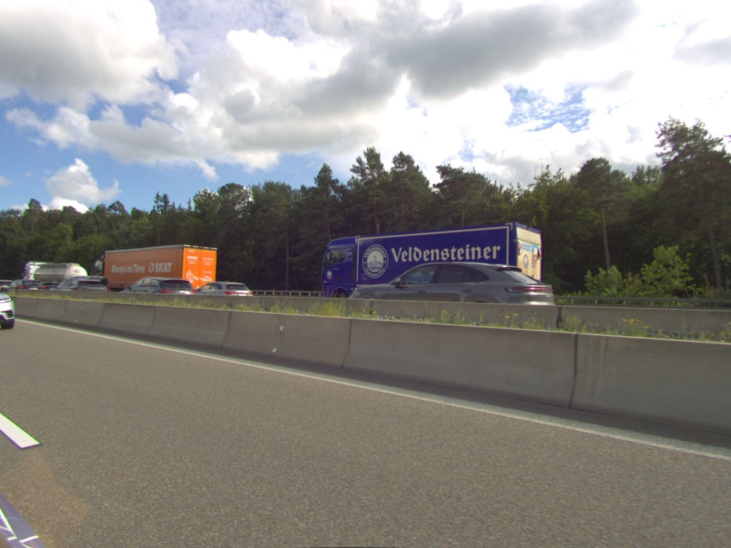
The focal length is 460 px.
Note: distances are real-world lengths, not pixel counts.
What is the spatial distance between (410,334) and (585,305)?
2.51 meters

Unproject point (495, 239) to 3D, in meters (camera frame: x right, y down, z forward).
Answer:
(4.70, -1.22, 16.55)

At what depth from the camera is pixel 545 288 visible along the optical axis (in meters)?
8.75

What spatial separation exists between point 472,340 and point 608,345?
1.61 meters

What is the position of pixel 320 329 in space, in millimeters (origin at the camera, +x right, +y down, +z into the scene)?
(-785, 939, 7920)

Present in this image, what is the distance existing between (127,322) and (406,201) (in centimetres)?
4841

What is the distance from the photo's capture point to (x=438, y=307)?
26.0ft

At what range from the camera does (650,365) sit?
4821mm

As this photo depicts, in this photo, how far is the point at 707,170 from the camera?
42582 mm

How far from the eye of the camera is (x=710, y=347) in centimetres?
456

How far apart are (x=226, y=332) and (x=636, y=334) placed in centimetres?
748

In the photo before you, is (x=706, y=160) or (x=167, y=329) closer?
(x=167, y=329)

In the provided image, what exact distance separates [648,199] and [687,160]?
32.6ft

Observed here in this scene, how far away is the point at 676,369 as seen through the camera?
4.70 meters

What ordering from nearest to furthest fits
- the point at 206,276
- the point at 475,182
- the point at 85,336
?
the point at 85,336, the point at 206,276, the point at 475,182

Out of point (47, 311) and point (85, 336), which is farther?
point (47, 311)

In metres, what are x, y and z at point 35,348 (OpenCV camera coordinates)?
(-7.52, 1.65, 10.22)

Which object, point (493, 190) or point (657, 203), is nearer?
point (657, 203)

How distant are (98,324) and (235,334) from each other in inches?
287

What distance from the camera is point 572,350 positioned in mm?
5340

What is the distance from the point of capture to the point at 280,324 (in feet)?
28.3

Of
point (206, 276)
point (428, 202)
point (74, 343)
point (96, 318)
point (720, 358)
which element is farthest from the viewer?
point (428, 202)

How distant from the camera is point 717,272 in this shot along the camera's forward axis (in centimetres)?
4896
